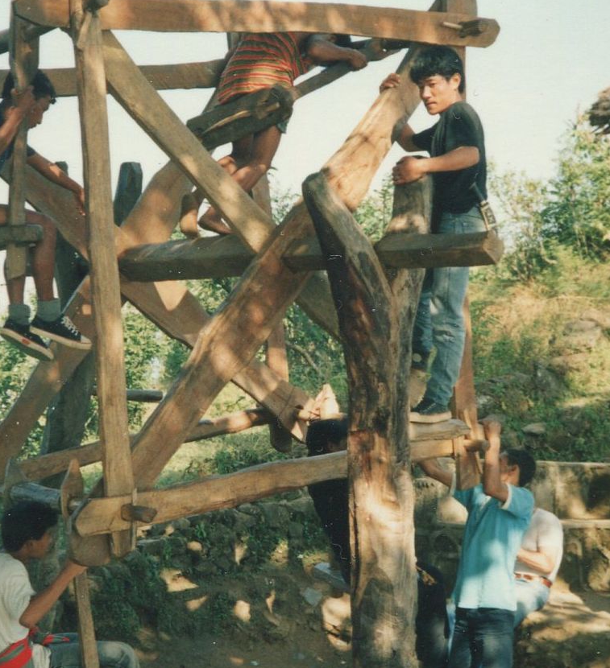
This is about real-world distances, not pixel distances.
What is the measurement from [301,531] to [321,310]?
4524mm

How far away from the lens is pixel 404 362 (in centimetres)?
382

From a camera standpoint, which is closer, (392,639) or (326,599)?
(392,639)

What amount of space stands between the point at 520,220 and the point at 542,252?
130 cm

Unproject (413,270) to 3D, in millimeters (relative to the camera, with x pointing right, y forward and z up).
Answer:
(435, 3989, 253)

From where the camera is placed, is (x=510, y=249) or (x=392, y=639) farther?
(x=510, y=249)

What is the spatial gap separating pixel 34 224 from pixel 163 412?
138cm

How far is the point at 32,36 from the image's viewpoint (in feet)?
12.5

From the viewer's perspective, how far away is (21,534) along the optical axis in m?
4.28

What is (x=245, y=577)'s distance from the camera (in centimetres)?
808

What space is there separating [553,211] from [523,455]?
11.5 m

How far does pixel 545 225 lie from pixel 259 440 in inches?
308

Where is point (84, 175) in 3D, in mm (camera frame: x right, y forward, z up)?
(-753, 3359, 542)

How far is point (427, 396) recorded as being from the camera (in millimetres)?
4750

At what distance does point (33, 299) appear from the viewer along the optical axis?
16.2 metres

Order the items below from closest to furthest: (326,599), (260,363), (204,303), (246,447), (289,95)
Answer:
(289,95) < (260,363) < (326,599) < (246,447) < (204,303)

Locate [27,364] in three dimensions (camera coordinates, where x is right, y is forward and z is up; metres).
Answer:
(-3.84, 13.51, -0.43)

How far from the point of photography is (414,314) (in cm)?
400

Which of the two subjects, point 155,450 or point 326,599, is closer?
point 155,450

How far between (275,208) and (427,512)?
8439 millimetres

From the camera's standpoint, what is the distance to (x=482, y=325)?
13.4 m

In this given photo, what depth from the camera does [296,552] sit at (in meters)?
8.60

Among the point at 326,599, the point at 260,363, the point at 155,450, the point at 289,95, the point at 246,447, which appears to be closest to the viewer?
the point at 155,450
